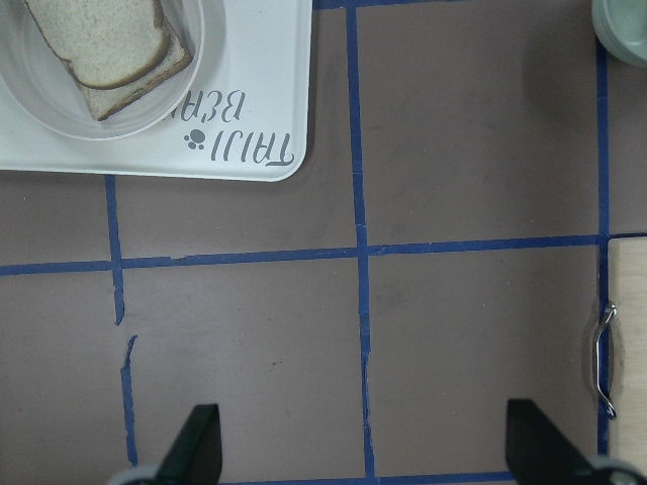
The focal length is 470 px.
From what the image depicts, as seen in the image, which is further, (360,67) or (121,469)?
(121,469)

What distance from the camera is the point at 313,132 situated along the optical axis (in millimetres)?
457

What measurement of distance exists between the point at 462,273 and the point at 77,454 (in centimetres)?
43.5

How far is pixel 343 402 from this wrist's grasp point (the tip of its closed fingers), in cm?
33.5

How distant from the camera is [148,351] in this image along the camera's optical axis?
472 millimetres

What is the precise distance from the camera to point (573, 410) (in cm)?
47.4

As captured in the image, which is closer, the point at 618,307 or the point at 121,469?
the point at 618,307

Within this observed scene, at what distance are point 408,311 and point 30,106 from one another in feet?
1.385

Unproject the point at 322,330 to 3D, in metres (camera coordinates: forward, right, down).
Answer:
(0.472, -0.003, 0.089)

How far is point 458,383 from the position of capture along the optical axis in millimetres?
474

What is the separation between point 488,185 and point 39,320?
1.529 ft

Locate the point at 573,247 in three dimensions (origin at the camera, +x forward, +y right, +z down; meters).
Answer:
(0.461, 0.243, 0.004)

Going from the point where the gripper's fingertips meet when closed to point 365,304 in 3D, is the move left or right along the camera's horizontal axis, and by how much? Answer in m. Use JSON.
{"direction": "right", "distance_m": 0.028}

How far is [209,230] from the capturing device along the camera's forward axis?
465mm

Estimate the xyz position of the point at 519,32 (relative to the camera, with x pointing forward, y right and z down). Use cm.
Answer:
(44.5, 18.4, -19.9)

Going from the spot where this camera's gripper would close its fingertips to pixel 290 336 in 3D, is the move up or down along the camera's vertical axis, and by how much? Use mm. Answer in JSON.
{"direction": "down", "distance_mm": 37}

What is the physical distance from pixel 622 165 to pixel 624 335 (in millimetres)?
166

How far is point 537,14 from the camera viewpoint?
444 millimetres

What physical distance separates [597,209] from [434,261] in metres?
0.166

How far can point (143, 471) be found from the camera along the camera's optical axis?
1.587 ft

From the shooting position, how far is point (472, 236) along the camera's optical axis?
1.516 ft

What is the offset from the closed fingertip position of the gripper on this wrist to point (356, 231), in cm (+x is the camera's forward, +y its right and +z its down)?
(30.4, 1.9, -6.8)

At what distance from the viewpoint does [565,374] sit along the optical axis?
472 mm

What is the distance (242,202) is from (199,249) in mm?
63
